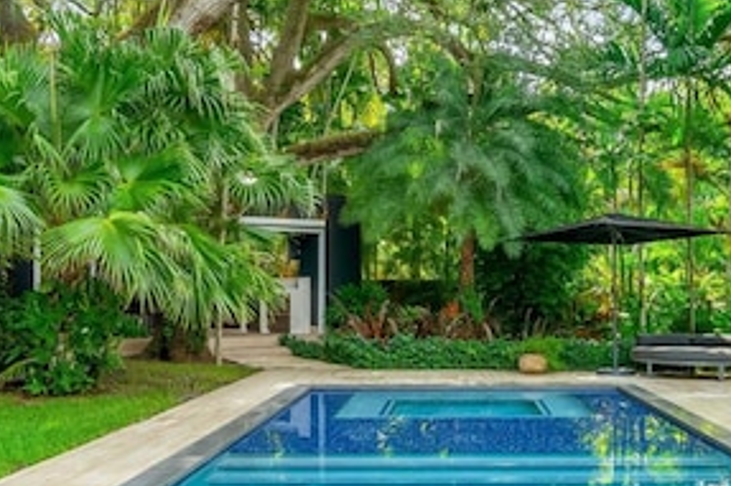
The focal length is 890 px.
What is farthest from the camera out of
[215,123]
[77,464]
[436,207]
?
[436,207]

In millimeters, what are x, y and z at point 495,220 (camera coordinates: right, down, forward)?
(2207, -370, 14914)

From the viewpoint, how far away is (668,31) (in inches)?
595

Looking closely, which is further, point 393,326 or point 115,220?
point 393,326

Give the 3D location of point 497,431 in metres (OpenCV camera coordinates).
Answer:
(1.42, 2.02, 9.31)

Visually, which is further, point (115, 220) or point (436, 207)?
point (436, 207)

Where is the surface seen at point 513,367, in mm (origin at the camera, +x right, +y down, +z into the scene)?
(2538, 2140, 14946)

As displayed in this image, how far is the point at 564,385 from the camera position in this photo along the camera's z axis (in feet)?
41.1

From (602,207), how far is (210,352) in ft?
28.2

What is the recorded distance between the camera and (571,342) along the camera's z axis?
15123mm

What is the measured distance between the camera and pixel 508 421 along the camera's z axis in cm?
1009

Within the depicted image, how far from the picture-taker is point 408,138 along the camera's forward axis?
50.2 feet

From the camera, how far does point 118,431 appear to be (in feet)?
28.6

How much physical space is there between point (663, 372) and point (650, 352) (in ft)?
2.22

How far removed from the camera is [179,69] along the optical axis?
9.80 meters

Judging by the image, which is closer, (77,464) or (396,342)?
(77,464)

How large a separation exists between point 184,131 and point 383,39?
675cm

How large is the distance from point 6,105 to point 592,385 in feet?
27.1

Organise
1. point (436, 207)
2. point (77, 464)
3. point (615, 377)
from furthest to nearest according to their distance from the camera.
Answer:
point (436, 207) > point (615, 377) > point (77, 464)

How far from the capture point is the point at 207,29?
13019 millimetres

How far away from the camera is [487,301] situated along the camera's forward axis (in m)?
17.7

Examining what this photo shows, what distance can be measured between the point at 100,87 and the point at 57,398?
12.2 ft

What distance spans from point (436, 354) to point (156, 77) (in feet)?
24.7
